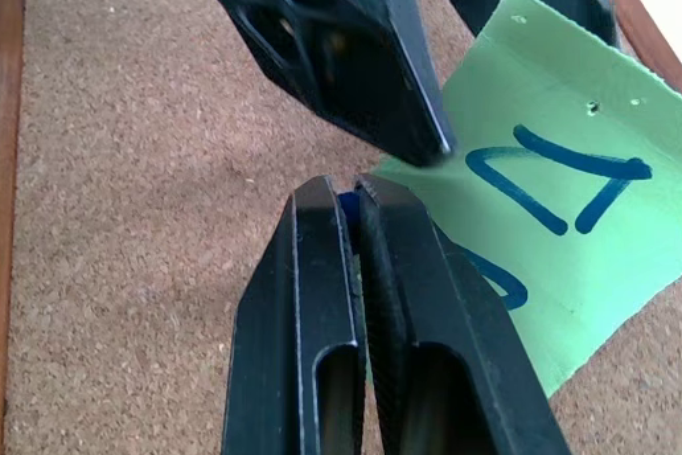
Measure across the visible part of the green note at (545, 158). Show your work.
Actual size ≈ 5.3 cm
Endpoints: (463, 65), (660, 290)
Apparent size = √((660 − 463)² + (290 − 65)²) = 299 px
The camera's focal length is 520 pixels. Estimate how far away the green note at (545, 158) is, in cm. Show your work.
Depth = focal length × actual size ÷ apparent size = 520 × 5.3 ÷ 299 = 9.2 cm
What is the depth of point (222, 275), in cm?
16.6
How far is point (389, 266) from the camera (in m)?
0.070
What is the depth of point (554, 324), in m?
0.099
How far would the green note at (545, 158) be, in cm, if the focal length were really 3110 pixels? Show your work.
Depth = focal length × actual size ÷ apparent size = 3110 × 5.3 ÷ 299 = 55.1 cm
